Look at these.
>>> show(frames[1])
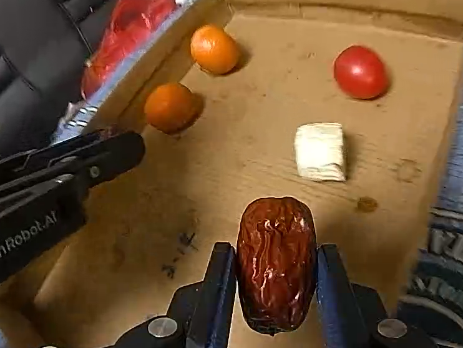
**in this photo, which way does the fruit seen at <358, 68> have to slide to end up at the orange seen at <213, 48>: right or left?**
Left

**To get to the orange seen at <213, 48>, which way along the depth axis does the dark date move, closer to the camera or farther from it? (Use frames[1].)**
Farther

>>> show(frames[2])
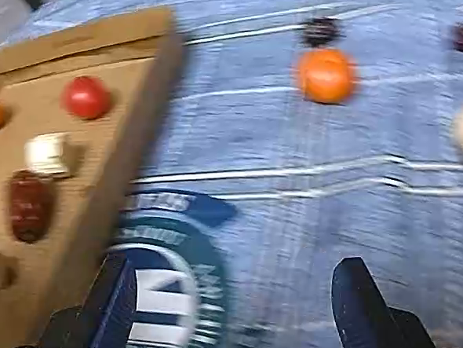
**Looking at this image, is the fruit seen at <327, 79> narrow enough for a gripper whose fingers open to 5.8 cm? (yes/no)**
Yes

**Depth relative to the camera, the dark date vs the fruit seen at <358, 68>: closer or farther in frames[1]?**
Closer

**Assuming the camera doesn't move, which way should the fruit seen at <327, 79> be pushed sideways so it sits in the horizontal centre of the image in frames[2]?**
Left

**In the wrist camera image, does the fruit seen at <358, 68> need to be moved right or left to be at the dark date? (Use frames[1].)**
Left

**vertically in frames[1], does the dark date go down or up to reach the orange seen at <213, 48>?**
Up

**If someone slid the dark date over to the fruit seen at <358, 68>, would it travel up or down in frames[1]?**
Up

